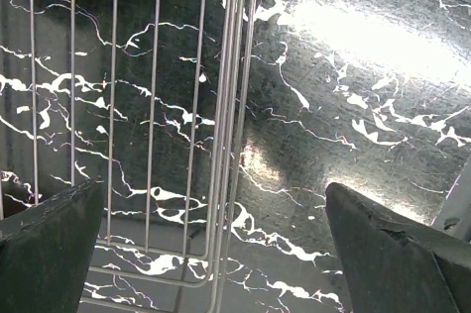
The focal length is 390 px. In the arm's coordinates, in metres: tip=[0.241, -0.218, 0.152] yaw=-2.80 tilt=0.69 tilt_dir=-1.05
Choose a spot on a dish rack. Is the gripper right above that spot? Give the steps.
Dish rack: pixel (211, 259)
Going straight down, the gripper lands at: (244, 130)
Gap right in the picture ≈ -0.024 m
Gap up in the picture ≈ -0.105 m
Picture right, in the arm's axes = (cos(yaw), sin(yaw)) = (cos(-2.80), sin(-2.80)) = (-0.942, -0.335)
Picture up, in the arm's axes = (-sin(yaw), cos(yaw)) = (0.335, -0.942)
Move = gap right × picture right + gap up × picture up = -0.024 × (-0.942, -0.335) + (-0.105) × (0.335, -0.942) = (-0.013, 0.107) m
New position = tip + move = (0.241, -0.218) + (-0.013, 0.107) = (0.228, -0.111) m
Distance to move = √((-0.013)² + 0.107²) = 0.108 m
Lined up (within 0.02 m)? 0.108 ≥ 0.02, so no
